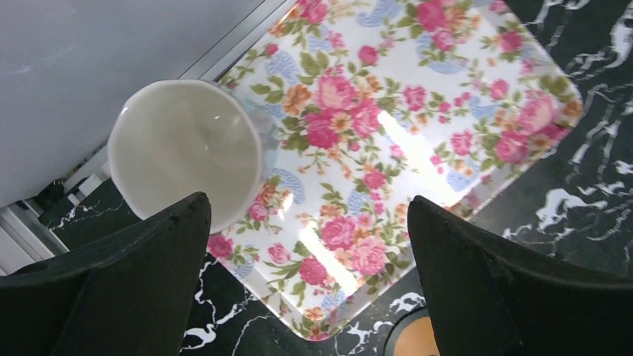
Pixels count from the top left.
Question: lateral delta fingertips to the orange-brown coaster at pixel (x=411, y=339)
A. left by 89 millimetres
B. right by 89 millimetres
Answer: B

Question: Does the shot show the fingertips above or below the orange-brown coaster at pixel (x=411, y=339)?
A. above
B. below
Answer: A

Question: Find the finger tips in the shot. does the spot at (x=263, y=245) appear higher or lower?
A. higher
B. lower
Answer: B

